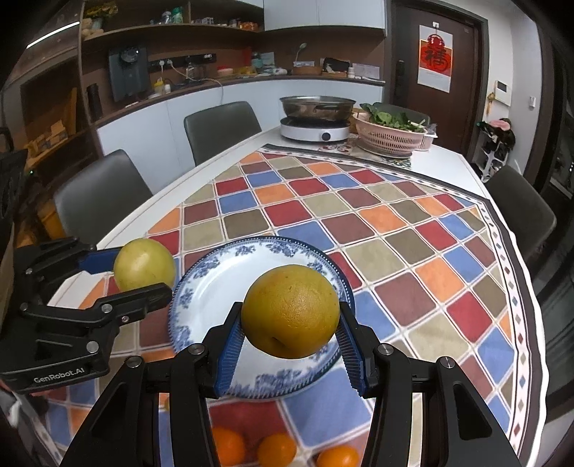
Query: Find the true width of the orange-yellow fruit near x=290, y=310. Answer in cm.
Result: About 4.5 cm.
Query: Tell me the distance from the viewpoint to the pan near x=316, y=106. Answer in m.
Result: About 0.554 m.
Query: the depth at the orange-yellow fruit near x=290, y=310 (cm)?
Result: About 9.1 cm.
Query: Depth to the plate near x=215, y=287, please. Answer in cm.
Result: About 26.9 cm.
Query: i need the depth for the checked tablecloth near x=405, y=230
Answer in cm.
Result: About 34.7 cm.
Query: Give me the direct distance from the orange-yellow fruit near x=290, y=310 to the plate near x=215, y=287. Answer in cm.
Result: About 20.4 cm.
